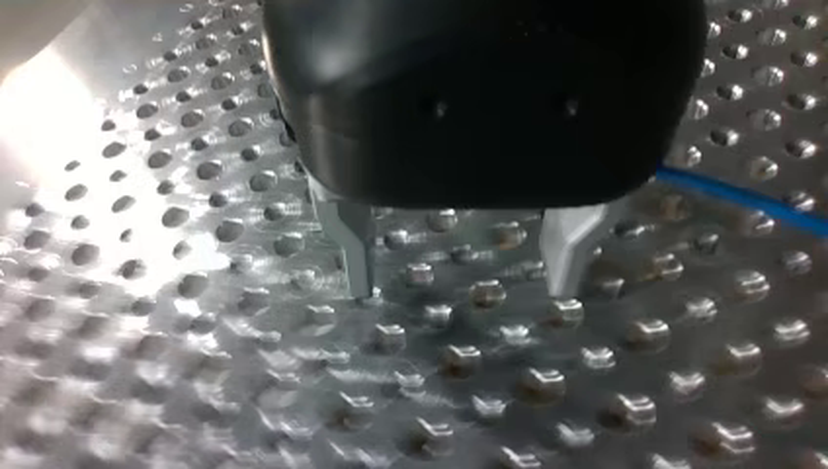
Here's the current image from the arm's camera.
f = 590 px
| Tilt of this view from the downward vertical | 37 deg |
